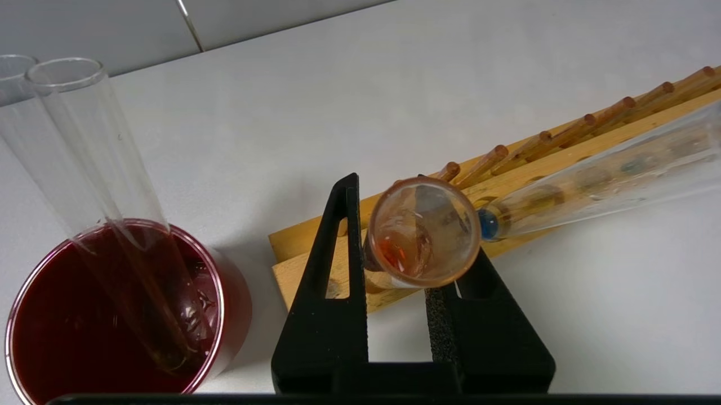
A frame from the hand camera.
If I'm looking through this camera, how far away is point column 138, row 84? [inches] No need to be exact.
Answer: ~11 inches.
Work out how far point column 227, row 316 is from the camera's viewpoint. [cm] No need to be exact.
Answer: ~15 centimetres.
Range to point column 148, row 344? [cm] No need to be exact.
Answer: ~20 centimetres.
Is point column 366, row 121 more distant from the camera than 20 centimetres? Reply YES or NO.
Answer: YES.
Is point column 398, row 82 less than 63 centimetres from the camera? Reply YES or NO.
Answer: YES.
